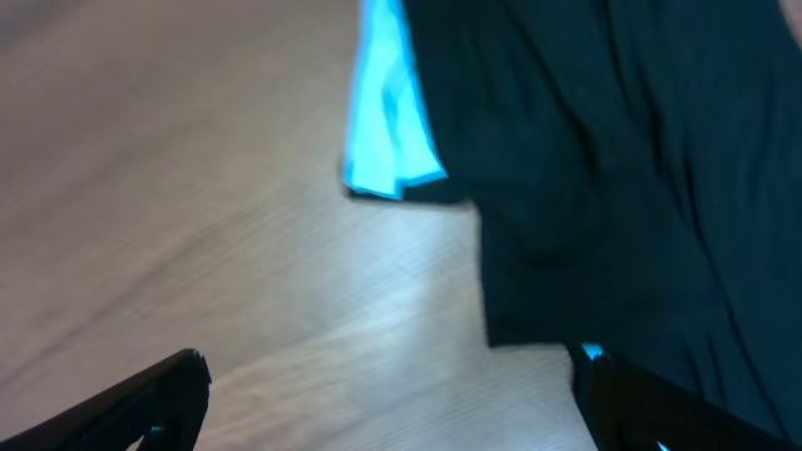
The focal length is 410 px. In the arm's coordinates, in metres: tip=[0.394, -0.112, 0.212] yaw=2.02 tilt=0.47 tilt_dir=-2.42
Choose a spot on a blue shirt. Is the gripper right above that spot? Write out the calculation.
Blue shirt: at (391, 125)
Going straight down, the gripper lands at: (437, 275)
Offset right in the image ≈ -0.032 m
Offset up in the image ≈ 0.111 m
Image right, in the arm's axes = (cos(yaw), sin(yaw)) = (cos(2.02), sin(2.02)) = (-0.434, 0.901)
Image up, in the arm's axes = (-sin(yaw), cos(yaw)) = (-0.901, -0.434)
Move = offset right × image right + offset up × image up = -0.032 × (-0.434, 0.901) + 0.111 × (-0.901, -0.434) = (-0.086, -0.077) m
New position = tip + move = (0.394, -0.112) + (-0.086, -0.077) = (0.308, -0.189) m
Length of the move = √((-0.086)² + (-0.077)²) = 0.115 m
Lined up (within 0.02 m)? 0.115 ≥ 0.02, so no
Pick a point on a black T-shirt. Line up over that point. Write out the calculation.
Black T-shirt: at (627, 163)
Going straight down, the gripper lands at: (437, 275)
Offset right in the image ≈ 0.129 m
Offset up in the image ≈ 0.080 m
Image right, in the arm's axes = (cos(yaw), sin(yaw)) = (cos(2.02), sin(2.02)) = (-0.434, 0.901)
Image up, in the arm's axes = (-sin(yaw), cos(yaw)) = (-0.901, -0.434)
Move = offset right × image right + offset up × image up = 0.129 × (-0.434, 0.901) + 0.080 × (-0.901, -0.434) = (-0.128, 0.082) m
New position = tip + move = (0.394, -0.112) + (-0.128, 0.082) = (0.266, -0.030) m
Length of the move = √((-0.128)² + 0.082²) = 0.152 m
Already lined up (within 0.02 m)? 0.152 ≥ 0.02, so no
